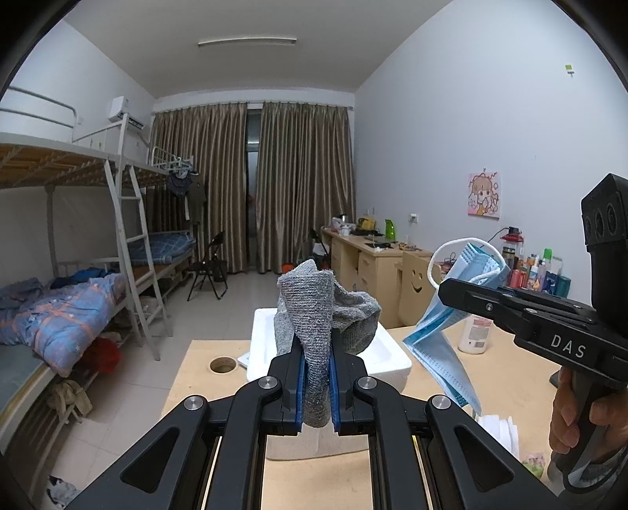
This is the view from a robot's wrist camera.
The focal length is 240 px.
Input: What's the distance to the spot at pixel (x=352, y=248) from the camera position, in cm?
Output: approx. 249.8 centimeters
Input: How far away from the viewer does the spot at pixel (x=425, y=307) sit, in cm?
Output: approx. 109.8 centimeters
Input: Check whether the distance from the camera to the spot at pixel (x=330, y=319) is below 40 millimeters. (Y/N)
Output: N
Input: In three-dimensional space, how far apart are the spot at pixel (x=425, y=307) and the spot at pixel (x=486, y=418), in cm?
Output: approx. 86.2 centimeters
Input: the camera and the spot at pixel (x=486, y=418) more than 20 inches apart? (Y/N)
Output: N
